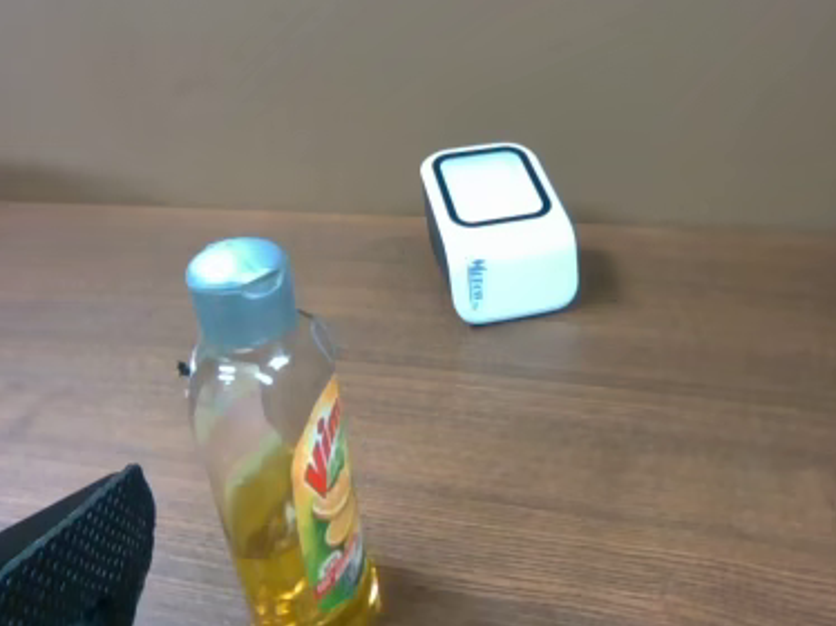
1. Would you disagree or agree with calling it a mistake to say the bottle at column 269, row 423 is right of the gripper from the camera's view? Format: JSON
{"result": "agree"}
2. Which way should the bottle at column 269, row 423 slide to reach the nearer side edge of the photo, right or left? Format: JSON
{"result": "left"}
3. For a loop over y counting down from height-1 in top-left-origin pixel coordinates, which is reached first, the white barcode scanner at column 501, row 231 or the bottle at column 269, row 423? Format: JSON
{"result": "the bottle"}
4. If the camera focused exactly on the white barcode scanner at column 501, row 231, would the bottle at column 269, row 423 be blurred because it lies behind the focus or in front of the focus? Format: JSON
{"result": "in front of the focus"}
